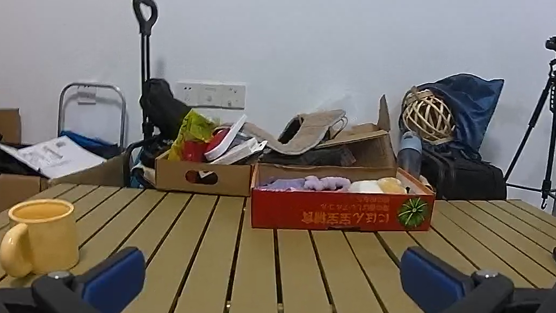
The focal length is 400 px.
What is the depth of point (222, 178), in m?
0.880
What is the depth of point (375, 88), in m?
1.454
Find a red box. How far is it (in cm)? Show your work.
Position in the image: (274, 209)
Edge pixels: (250, 195), (434, 202)
Apparent size = √((434 − 250)² + (202 − 195)²) = 184 px
Actual size ≈ 33.1 cm
Distance from the camera = focal length × actual size ÷ apparent size = 400 × 33.1 ÷ 184 = 72.0 cm
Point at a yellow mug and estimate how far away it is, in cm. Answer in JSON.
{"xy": [41, 243], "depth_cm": 43.9}
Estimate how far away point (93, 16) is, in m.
1.428
